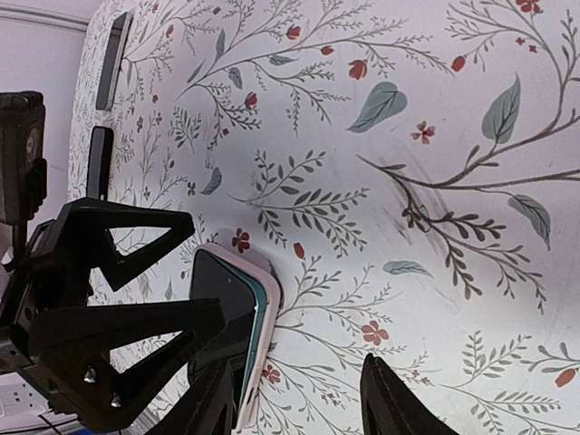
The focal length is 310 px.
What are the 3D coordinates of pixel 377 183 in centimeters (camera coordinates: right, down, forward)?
(4.1, -1.6, 14.5)

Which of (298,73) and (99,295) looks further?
(99,295)

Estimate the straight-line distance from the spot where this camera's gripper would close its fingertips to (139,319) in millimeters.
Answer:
61

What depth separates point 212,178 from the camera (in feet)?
0.724

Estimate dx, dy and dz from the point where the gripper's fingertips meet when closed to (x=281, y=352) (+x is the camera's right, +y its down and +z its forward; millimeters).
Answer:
(-8, 37, 95)

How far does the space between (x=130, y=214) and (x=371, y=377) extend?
0.164 metres

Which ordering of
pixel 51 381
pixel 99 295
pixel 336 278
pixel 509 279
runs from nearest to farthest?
pixel 51 381, pixel 509 279, pixel 336 278, pixel 99 295

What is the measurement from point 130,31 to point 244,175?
1.049 feet

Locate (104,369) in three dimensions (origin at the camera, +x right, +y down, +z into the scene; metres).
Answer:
(-0.075, 0.061, 0.098)

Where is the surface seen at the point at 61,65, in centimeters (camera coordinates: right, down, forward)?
(-53.9, -35.1, 52.4)

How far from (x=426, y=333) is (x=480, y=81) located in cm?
12.0

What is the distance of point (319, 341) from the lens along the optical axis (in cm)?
17.0

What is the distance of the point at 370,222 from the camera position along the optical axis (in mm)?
149

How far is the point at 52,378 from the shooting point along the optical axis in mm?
82

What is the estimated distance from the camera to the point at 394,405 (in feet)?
0.207

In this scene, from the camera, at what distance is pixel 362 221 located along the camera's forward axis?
151 mm

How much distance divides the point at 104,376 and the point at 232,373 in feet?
0.362

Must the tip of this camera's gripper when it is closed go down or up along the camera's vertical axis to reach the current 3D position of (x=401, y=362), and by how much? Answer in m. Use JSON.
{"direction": "down", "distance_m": 0.023}

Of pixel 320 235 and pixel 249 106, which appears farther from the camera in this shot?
pixel 249 106

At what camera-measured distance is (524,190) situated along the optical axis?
10.3 centimetres

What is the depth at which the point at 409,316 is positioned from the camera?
0.137 meters

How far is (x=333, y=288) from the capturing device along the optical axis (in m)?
0.163

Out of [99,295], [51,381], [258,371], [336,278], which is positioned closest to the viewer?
[51,381]

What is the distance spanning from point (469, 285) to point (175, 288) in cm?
23.7

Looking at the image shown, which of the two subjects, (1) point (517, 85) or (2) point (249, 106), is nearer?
(1) point (517, 85)

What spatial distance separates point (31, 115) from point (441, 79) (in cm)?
17.7

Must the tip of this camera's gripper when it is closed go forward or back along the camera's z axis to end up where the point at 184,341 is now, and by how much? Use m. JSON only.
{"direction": "forward", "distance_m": 0.032}
